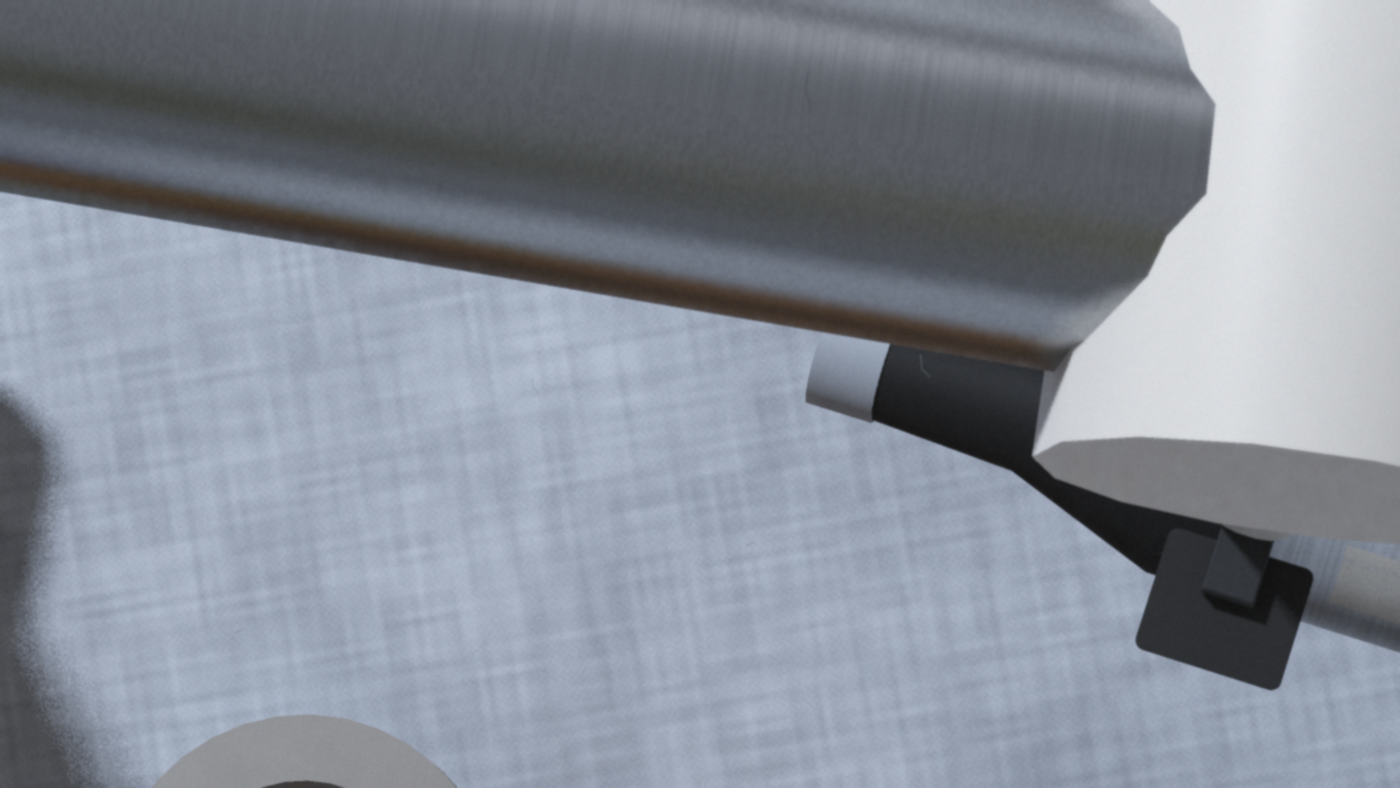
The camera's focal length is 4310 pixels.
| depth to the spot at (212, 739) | 126cm |
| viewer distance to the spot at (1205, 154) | 74cm |
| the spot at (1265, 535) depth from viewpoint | 94cm |
